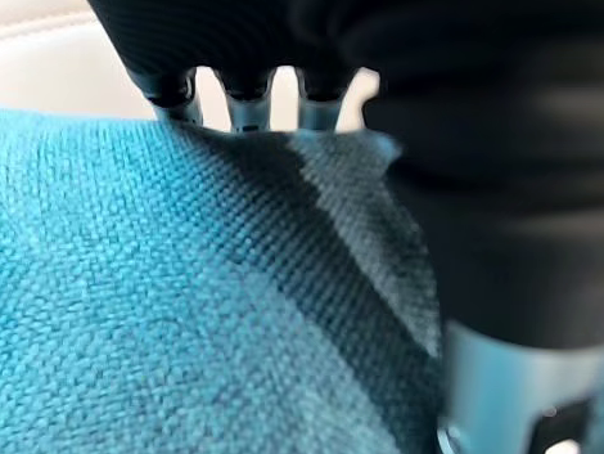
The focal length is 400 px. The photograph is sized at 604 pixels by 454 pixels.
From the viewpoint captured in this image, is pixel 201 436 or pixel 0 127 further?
pixel 0 127

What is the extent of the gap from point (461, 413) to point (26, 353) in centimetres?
9.5

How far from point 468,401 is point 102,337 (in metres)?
0.081

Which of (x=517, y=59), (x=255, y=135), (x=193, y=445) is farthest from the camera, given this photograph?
(x=255, y=135)

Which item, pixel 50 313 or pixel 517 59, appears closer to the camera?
pixel 517 59

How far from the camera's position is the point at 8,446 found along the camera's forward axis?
84 mm

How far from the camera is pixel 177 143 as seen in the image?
11.8 centimetres

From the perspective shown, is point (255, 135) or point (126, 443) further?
point (255, 135)

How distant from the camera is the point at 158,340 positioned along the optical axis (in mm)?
95

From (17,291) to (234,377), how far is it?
5.6 cm

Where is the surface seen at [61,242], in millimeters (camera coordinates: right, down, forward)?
(-60, 4, 103)

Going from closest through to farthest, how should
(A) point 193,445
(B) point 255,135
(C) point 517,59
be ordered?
(C) point 517,59, (A) point 193,445, (B) point 255,135

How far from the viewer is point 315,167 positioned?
118 millimetres

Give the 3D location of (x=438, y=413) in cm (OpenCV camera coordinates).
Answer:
(3.1, 4.3, 8.9)

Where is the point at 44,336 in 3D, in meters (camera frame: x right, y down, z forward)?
(-0.059, 0.025, 0.093)

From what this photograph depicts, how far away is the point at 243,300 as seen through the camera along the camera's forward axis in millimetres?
101

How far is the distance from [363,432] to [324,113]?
0.360 feet

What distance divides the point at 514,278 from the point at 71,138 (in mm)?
117

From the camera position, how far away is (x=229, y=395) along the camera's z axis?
8.9cm

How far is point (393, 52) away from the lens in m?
0.056

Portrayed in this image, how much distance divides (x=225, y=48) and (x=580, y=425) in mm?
100

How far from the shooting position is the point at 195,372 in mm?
92

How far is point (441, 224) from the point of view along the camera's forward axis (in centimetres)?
5.9
